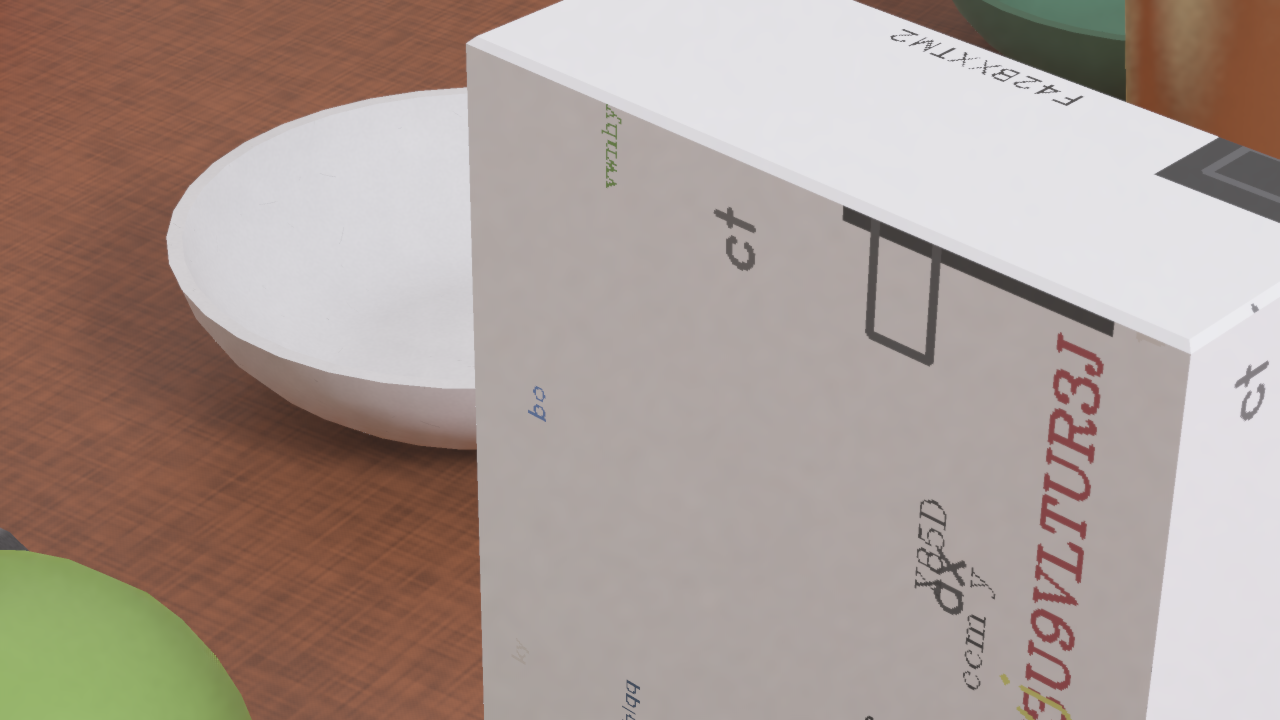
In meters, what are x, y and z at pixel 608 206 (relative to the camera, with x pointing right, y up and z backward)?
(-0.003, 0.016, -0.290)

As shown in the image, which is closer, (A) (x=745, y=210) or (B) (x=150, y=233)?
(A) (x=745, y=210)

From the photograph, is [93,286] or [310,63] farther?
[310,63]

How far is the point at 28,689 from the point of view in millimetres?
375

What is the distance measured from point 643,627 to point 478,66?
6.4 centimetres

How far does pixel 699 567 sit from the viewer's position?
0.302 m

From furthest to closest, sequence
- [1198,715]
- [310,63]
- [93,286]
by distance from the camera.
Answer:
[310,63]
[93,286]
[1198,715]

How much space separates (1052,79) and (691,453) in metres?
0.053

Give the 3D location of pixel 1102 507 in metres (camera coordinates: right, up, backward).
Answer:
(0.042, -0.013, -0.258)

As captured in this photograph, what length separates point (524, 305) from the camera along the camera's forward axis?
306 millimetres

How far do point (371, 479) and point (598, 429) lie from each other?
0.248 m

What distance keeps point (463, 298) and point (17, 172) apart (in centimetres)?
12.3

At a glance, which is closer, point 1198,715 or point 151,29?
point 1198,715

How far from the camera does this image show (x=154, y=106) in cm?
68.6

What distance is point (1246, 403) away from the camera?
255mm

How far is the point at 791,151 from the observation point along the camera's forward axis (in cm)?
27.4

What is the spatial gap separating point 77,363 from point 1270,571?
1.174 ft

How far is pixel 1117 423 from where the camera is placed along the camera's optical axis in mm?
253

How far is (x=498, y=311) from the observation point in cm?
31.0

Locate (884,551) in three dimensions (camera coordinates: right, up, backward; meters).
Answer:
(0.024, -0.019, -0.281)

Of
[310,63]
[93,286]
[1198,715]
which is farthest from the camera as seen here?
[310,63]

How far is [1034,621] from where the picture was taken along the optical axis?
270mm

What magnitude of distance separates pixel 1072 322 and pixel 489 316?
0.264 ft
